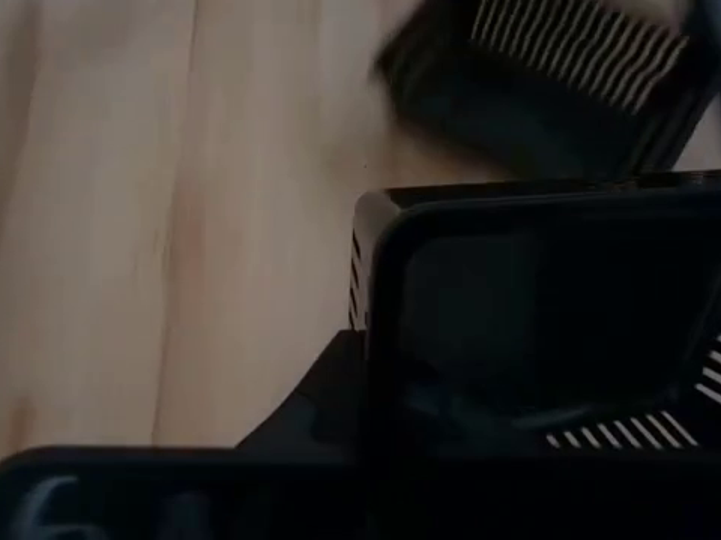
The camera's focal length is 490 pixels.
distance between the spot at x=184, y=350 and the spot at x=218, y=81 (inches): 7.5
the spot at x=196, y=173 camera depth (inches): 12.3
range the spot at x=200, y=315 to the spot at x=538, y=39 (inches): 10.4
camera depth of the spot at x=538, y=39 (inches): 12.0
depth to the spot at x=218, y=81 (inches): 13.2
